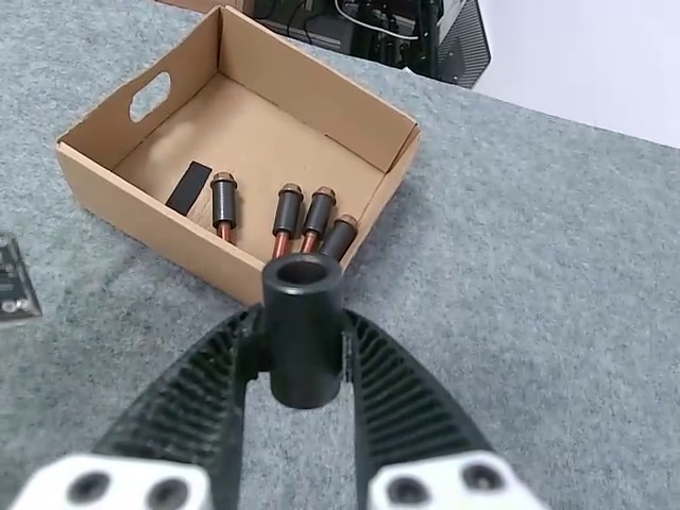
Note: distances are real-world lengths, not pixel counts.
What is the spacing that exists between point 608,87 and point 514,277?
42.5 cm

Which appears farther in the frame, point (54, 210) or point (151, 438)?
point (54, 210)

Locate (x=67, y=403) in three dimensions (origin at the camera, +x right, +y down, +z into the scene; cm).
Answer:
(-16.4, 9.6, 30.0)

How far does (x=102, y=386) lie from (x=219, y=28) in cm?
28.6

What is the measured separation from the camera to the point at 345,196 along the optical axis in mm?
408

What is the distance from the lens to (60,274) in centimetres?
33.2

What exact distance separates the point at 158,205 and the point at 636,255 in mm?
444

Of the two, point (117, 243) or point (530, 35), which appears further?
point (530, 35)

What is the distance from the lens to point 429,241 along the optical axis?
418 millimetres

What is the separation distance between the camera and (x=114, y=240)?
0.348 meters

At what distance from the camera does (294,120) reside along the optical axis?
1.412 ft

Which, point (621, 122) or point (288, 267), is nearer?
point (288, 267)

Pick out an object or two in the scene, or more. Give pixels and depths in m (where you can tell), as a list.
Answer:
- black sleeve [303, 324]: 0.119 m
- box [105, 160]

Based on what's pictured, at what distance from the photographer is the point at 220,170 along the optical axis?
39.2 cm

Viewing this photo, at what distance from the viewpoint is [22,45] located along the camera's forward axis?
39.9 cm

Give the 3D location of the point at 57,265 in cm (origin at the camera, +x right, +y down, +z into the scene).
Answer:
(-19.0, 1.1, 33.5)

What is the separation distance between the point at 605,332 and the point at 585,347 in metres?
0.029

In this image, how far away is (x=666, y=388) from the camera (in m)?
0.422
